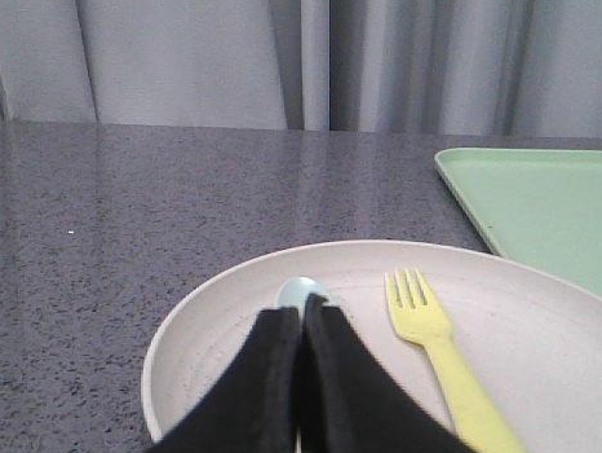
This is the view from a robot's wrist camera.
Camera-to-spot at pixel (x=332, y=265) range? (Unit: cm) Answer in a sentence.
The depth of the spot at pixel (x=332, y=265) is 32.5 cm.

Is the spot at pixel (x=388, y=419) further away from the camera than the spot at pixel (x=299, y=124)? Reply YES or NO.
NO.

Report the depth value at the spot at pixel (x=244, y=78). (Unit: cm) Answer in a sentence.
In this image, the depth of the spot at pixel (x=244, y=78) is roughly 63.0 cm.

